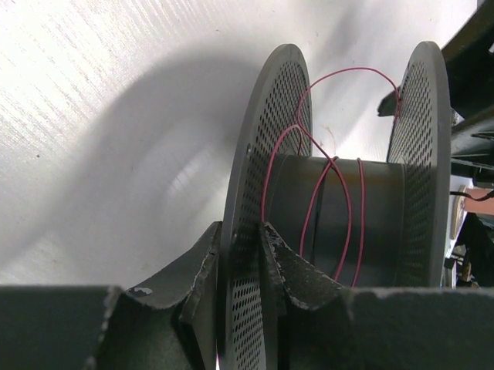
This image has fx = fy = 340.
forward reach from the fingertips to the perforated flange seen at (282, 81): 2.4 in
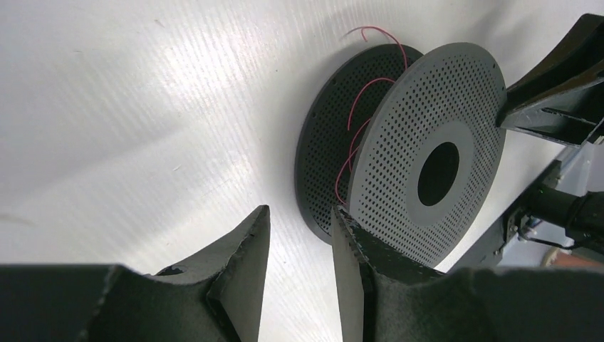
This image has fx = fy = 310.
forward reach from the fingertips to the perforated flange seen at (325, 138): 3.8 in
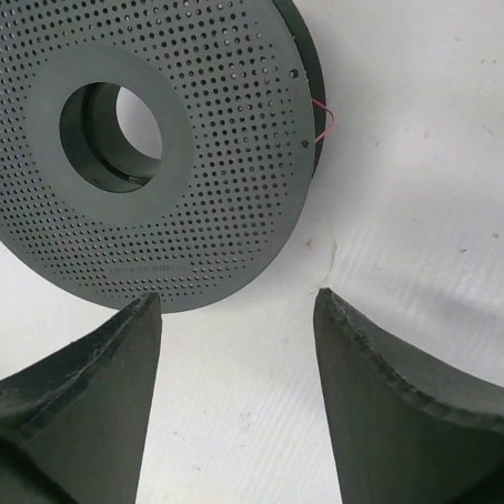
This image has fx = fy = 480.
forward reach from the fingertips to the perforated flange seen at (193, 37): 4.6 in
